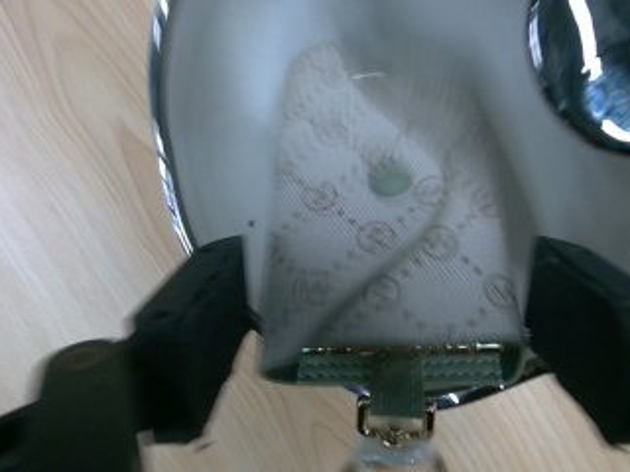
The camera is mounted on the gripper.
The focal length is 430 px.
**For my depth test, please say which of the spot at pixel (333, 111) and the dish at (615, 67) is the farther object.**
the spot at pixel (333, 111)

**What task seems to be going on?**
Picking up or placing a pouch.

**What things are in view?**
A patterned pouch with a green trim and metal clasp, a pale round dish with a shiny rim, a shiny dark rounded object, black gripper fingers and a wooden surface.

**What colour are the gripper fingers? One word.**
Black

